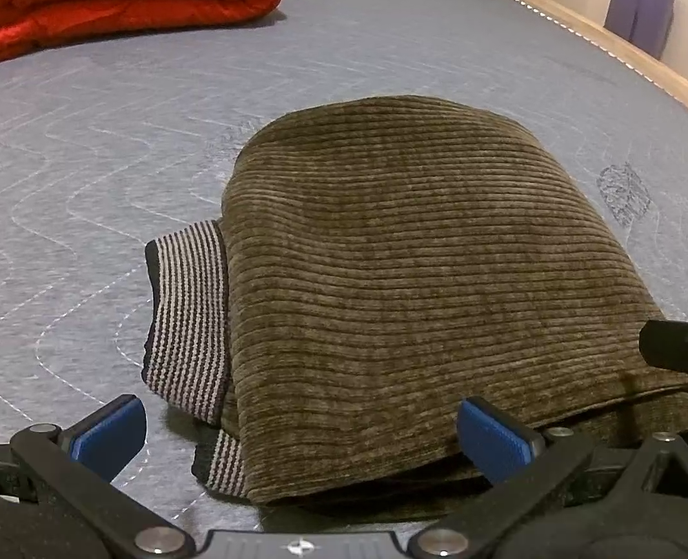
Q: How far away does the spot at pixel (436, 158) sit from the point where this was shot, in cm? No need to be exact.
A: Around 26 cm.
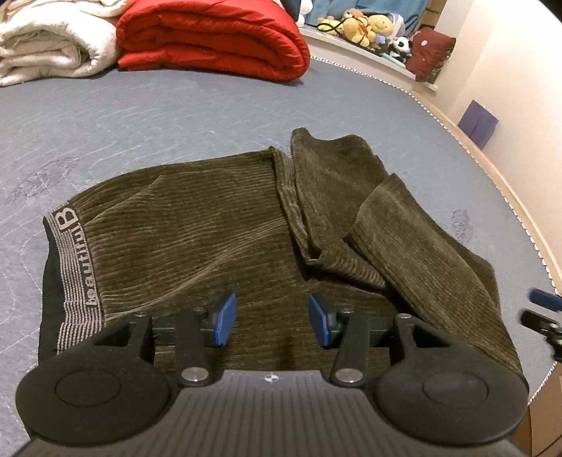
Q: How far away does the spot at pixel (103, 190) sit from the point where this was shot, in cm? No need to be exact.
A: Around 27 cm.
